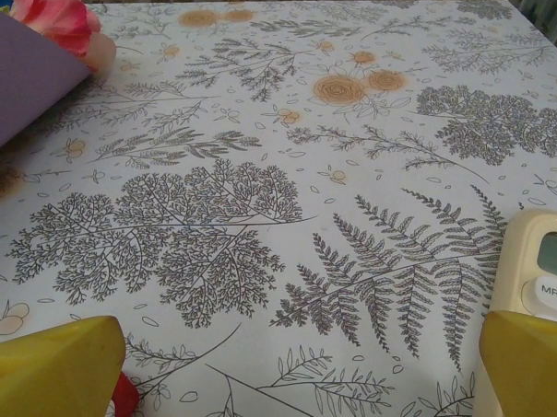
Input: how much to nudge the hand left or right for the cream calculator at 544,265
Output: Right: 110 mm
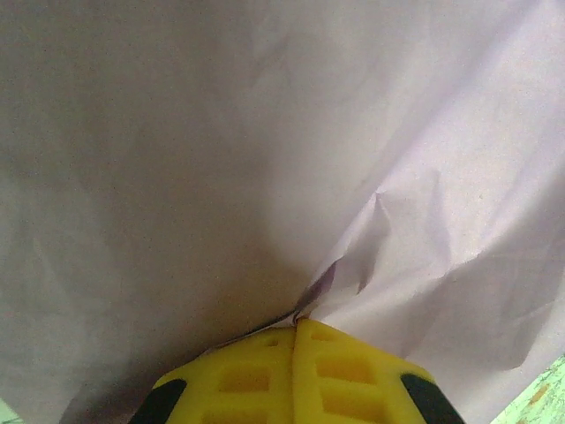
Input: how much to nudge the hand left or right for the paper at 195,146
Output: Left: 17 mm
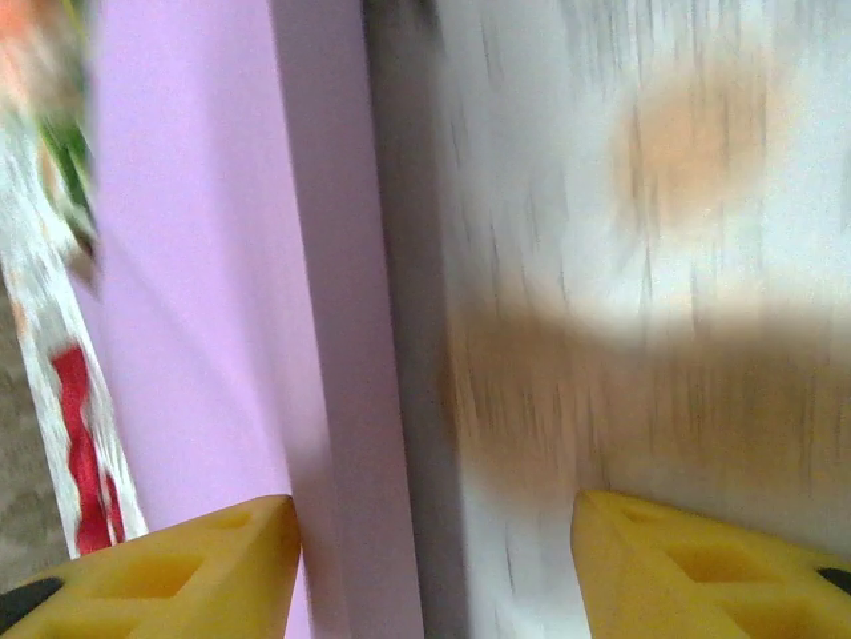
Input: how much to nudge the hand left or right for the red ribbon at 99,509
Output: Left: 253 mm
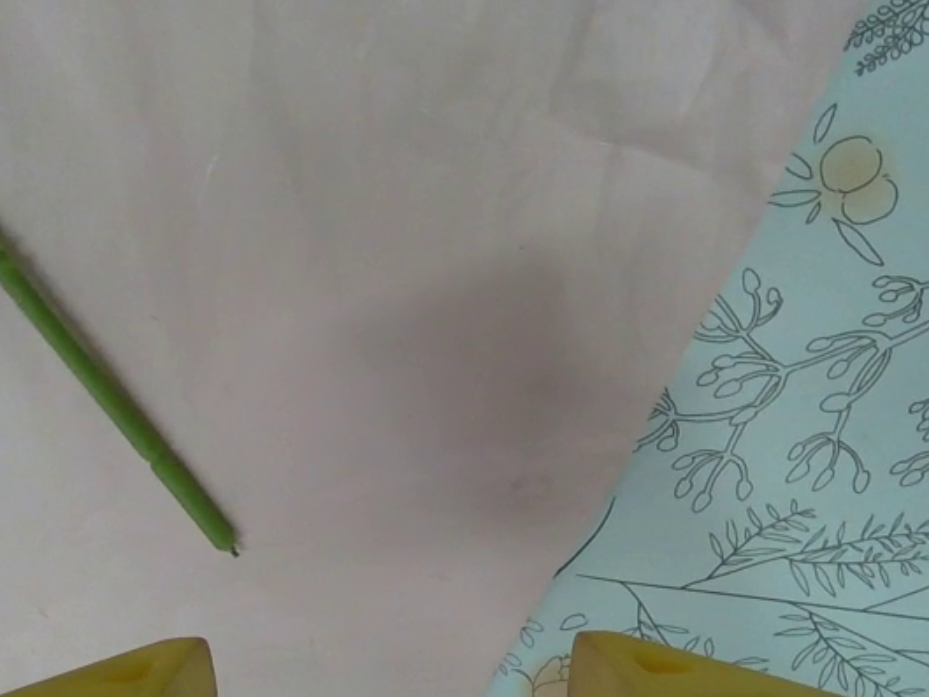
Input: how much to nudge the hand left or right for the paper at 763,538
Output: Right: 85 mm
